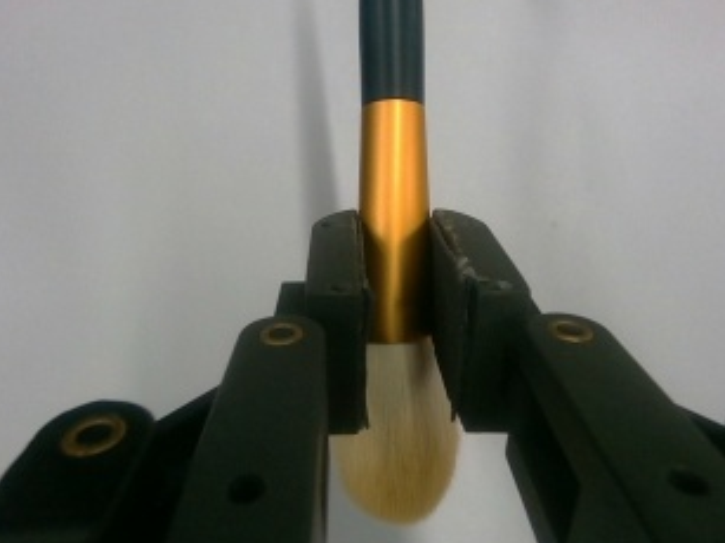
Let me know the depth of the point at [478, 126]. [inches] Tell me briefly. About 7.9 in.
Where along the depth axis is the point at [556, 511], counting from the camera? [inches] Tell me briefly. About 2.5 in from the camera.
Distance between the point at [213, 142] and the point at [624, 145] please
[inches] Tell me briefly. ~6.3 in
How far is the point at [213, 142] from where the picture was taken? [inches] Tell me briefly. Approximately 8.1 in.
